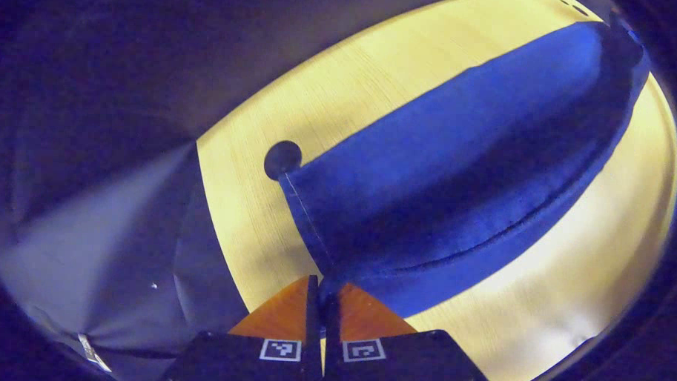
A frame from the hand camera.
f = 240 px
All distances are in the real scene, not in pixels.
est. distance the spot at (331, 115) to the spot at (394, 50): 12.5 cm
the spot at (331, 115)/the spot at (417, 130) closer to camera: the spot at (417, 130)
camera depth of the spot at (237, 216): 25.8 cm
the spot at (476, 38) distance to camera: 20.5 cm
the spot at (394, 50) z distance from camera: 23.4 cm
